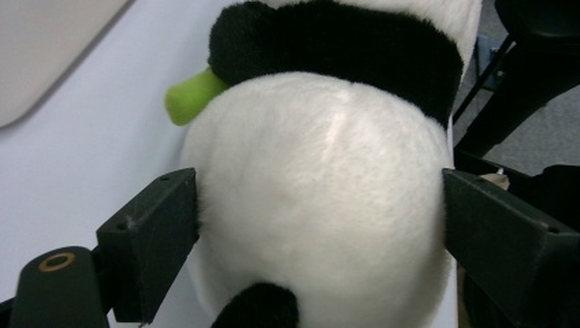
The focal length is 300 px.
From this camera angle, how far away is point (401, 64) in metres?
0.12

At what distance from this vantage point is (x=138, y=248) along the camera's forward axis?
0.212 feet

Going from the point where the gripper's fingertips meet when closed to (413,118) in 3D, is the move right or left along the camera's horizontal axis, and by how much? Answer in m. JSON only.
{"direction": "right", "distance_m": 0.038}

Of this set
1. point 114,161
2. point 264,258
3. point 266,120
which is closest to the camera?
point 264,258

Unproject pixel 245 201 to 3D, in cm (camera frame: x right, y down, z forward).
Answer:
(-1.3, 1.1, 8.7)

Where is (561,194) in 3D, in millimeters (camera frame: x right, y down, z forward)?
(299, 33, 324)

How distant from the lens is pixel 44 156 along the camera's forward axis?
200 mm

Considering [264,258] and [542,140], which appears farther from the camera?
[542,140]

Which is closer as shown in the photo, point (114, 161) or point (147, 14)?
point (114, 161)

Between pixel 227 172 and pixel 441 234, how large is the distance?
70 mm

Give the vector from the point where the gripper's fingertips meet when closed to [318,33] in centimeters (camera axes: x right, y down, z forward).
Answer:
(0.2, -6.1, 0.7)

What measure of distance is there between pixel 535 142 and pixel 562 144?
117mm

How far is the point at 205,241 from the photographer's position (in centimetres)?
9.9

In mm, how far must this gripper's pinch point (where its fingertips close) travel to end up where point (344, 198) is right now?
33

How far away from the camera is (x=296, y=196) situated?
8.1 cm

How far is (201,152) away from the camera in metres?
0.11

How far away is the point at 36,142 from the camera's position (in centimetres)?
20.3

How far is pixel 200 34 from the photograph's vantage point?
0.856ft

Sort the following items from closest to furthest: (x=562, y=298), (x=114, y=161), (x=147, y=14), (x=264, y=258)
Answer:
(x=562, y=298) < (x=264, y=258) < (x=114, y=161) < (x=147, y=14)

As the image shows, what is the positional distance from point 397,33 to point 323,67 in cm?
3.1

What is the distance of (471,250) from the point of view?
0.263 feet

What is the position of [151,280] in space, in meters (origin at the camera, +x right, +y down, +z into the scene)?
(-0.033, 0.028, 0.070)

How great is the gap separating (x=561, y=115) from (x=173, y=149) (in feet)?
5.07

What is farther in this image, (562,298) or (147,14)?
(147,14)

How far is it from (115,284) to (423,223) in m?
0.08

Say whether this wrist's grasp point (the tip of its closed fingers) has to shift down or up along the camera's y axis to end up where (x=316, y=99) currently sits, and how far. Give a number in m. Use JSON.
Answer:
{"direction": "up", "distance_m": 0.031}
